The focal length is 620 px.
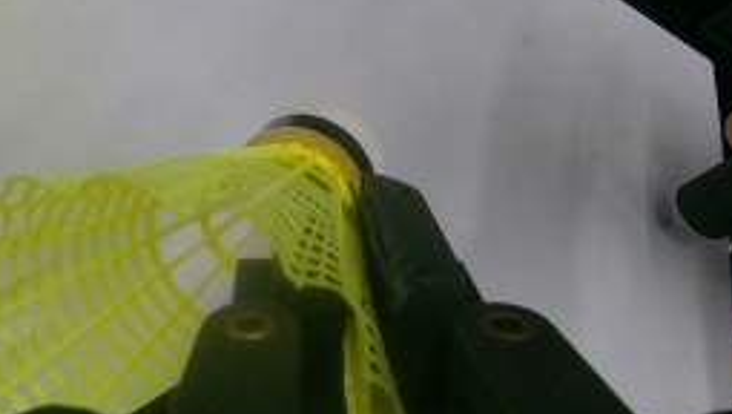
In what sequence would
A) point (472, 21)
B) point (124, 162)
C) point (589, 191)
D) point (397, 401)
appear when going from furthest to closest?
point (472, 21), point (589, 191), point (124, 162), point (397, 401)

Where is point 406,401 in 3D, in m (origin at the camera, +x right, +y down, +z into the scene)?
(0.004, 0.023, 0.076)

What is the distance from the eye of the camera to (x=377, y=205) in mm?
98

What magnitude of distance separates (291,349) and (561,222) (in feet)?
0.610

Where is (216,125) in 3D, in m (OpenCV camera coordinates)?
(-0.046, -0.025, 0.186)

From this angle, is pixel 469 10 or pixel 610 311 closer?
pixel 610 311

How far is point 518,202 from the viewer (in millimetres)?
231

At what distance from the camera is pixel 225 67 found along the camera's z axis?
0.653 ft

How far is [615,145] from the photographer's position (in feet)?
0.908

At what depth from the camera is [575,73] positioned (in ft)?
0.956

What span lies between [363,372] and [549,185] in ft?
0.597

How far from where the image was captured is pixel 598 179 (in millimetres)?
259

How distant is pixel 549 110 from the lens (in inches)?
10.56

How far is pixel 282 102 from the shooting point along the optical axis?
203 mm

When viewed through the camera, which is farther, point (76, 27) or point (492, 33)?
point (492, 33)

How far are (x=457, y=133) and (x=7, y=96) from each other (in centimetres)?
15.2

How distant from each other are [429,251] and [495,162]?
15.8 cm
